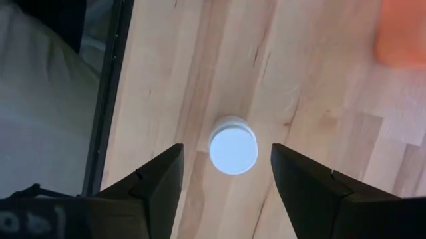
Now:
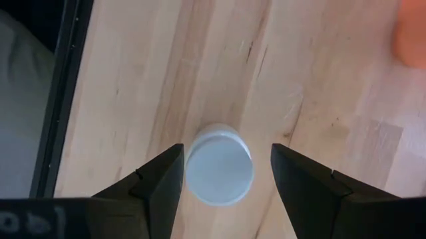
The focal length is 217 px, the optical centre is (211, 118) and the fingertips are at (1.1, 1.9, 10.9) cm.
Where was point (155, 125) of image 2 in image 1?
[180, 117]
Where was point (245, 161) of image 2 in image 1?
[251, 144]
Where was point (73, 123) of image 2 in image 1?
[116, 116]
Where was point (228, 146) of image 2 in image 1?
[239, 133]
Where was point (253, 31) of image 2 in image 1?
[258, 40]
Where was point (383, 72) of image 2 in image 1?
[366, 72]
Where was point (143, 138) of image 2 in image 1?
[171, 127]
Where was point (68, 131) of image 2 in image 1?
[113, 123]
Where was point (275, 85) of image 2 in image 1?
[277, 84]
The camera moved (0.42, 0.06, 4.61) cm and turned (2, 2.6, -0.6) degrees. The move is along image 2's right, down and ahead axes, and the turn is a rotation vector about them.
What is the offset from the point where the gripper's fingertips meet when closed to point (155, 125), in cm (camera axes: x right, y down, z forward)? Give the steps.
In image 1: (180, 117)
Lens distortion: small
With the camera's turn undone = (180, 117) rotated by (-2, -2.6, 0.6) degrees = (170, 124)
Shift in x = 170 - 155 = 15 px
Pixels from centre = 170 - 211 = -41 px
Depth = (focal length * move right - pixels from centre * move ahead) / shift = (217 * 0.42 - (-41) * 4.61) / 15 = (91.14 - (-189.01)) / 15 = 280.15 / 15 = 18.7 cm
Right of the camera = (x - centre x) * depth / focal length = (155 - 211) * 18.7 / 217 = -4.8 cm
Down from the camera = (y - centre y) * depth / focal length = (125 - 118) * 18.7 / 217 = 0.6 cm
From the fingertips = (right, down, depth) - fingertips = (-4.8, 0.6, 18.7) - (1.1, 1.9, 10.9) = (-5.9, -1.3, 7.8) cm
Between the fingers? no
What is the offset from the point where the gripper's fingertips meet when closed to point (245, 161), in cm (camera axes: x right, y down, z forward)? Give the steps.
In image 1: (251, 144)
Lens distortion: small
With the camera's turn undone = (251, 144) rotated by (-2, -2.6, 0.6) degrees = (241, 152)
Shift in y = 152 - 161 = -9 px, too small to triangulate
Depth ~ 11.4 cm
Right of the camera = (x - centre x) * depth / focal length = (245 - 211) * 11.4 / 217 = 1.8 cm
Down from the camera = (y - centre y) * depth / focal length = (161 - 118) * 11.4 / 217 = 2.3 cm
From the fingertips = (right, down, depth) - fingertips = (1.8, 2.3, 11.4) - (1.1, 1.9, 10.9) = (0.7, 0.4, 0.5) cm
Between the fingers? yes
